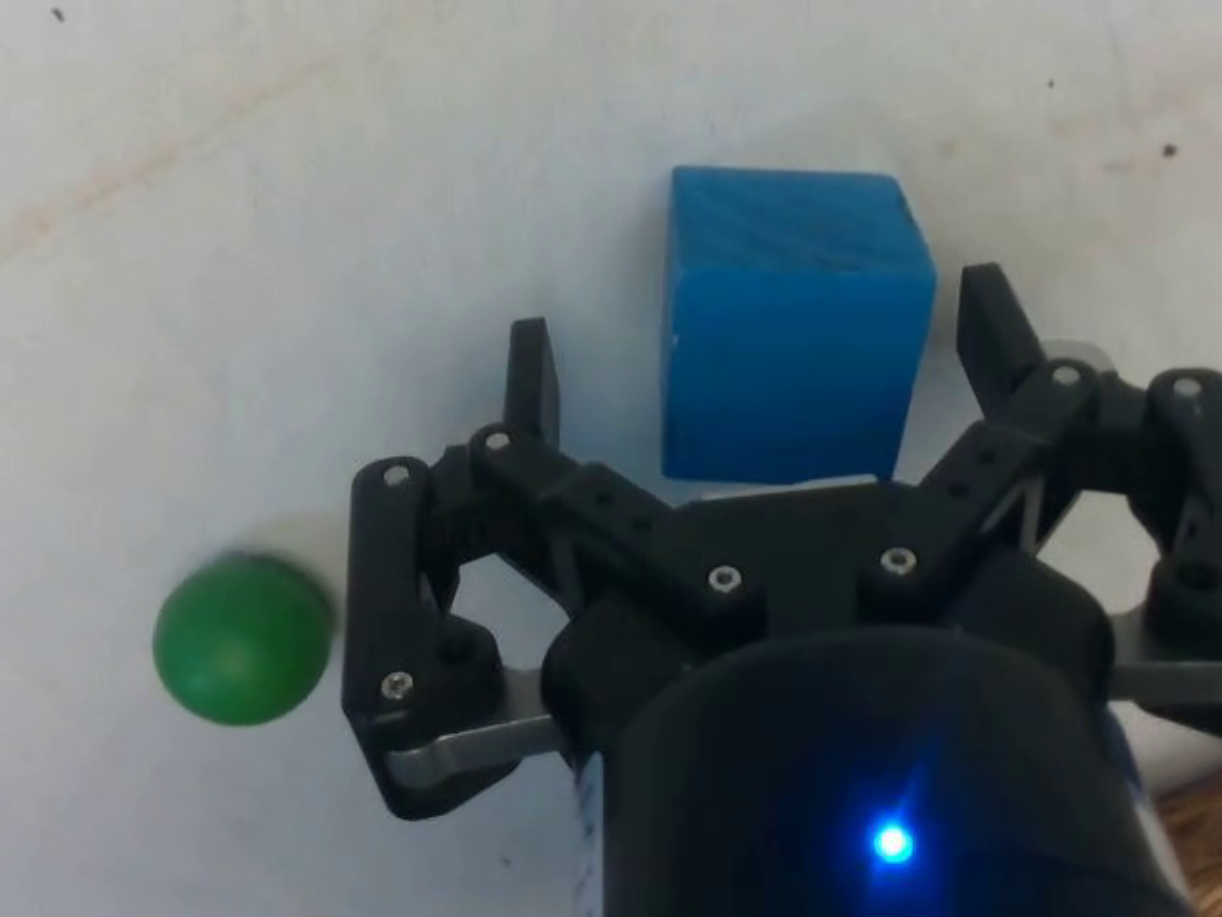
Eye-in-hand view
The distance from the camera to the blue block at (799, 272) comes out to 20.9 centimetres.
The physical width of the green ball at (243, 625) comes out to 4.3 centimetres.
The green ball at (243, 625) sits 29.1 centimetres from the camera.
